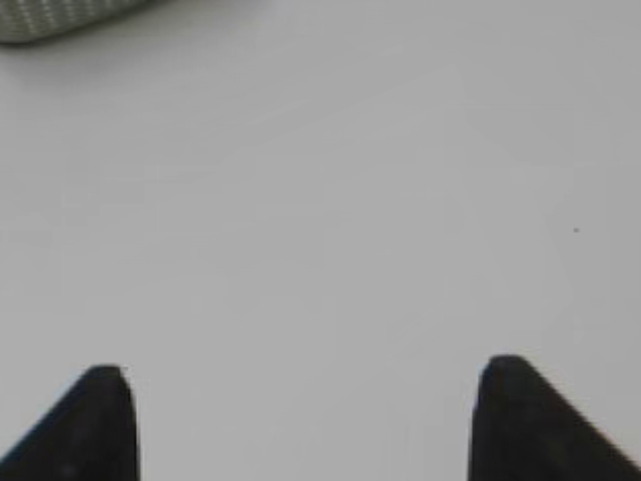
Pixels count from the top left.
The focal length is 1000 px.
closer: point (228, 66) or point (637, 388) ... point (637, 388)
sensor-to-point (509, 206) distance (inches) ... 16.7
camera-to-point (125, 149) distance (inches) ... 17.9
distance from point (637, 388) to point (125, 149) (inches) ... 9.5
